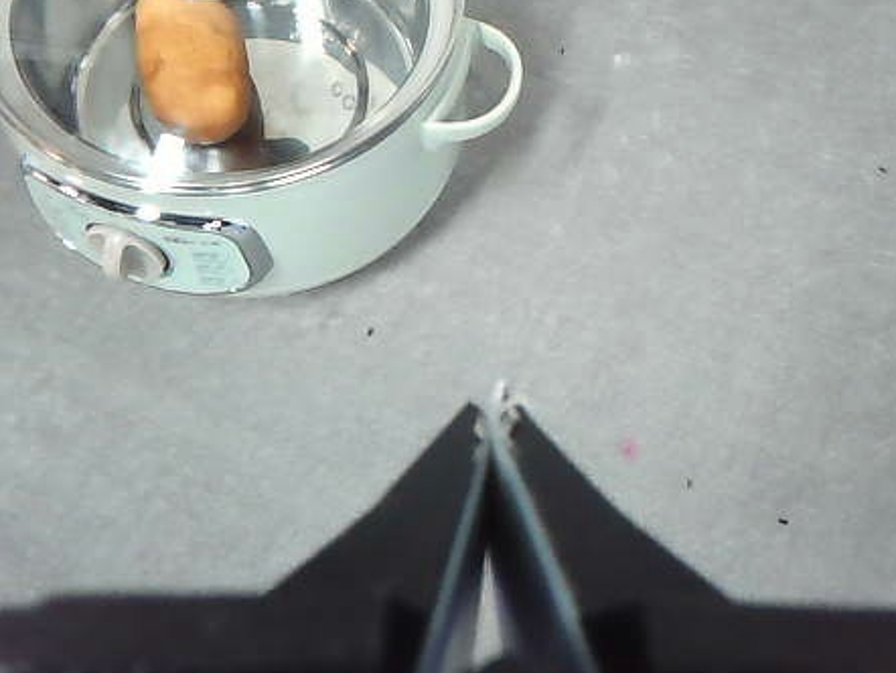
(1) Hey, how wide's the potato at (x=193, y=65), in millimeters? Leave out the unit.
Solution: 53
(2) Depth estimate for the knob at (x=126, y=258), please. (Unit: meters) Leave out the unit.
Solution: 0.433
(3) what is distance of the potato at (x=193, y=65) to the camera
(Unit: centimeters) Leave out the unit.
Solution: 45.6
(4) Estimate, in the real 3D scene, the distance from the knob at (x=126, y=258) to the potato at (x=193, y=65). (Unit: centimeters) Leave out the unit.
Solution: 10.1
